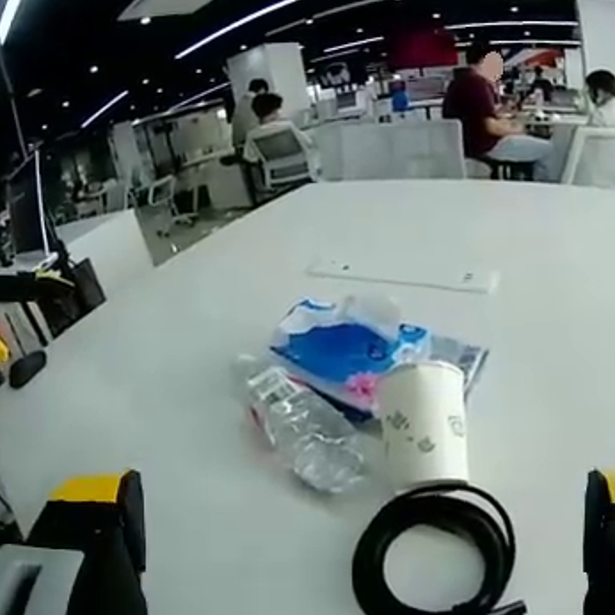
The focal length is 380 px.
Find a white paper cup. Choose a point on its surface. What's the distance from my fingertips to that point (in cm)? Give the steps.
Where the fingertips would meet: at (382, 461), depth: about 12.8 cm
White paper cup: at (425, 423), depth: about 23.8 cm
Ahead = object depth - fingertip depth = 23.8 - 12.8 = 11.0 cm
Right of the fingertips: about 3.8 cm
Down from the fingertips: about 2.1 cm
Distance = sqrt(ahead^2 + right^2 + down^2) = sqrt(11.0^2 + 3.8^2 + 2.1^2) = 11.8 cm
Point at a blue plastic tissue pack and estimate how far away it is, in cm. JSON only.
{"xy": [351, 351], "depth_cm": 35.0}
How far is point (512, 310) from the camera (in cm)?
43.5
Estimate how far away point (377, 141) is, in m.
1.28
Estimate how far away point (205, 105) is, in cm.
497.7
